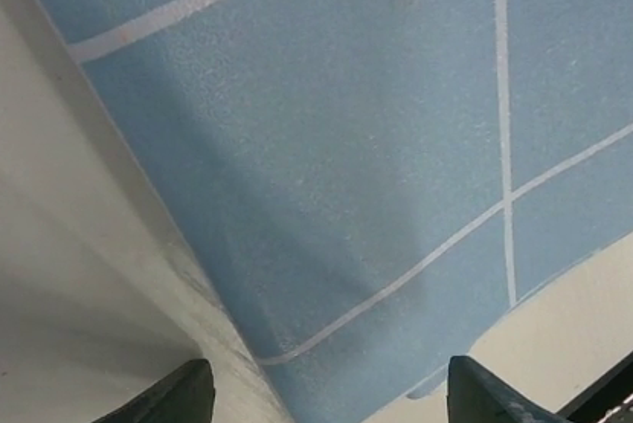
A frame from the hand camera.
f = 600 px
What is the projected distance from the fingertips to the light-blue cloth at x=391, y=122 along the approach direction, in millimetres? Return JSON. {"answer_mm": 29}
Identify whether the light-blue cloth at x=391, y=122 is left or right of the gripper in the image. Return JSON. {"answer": "right"}
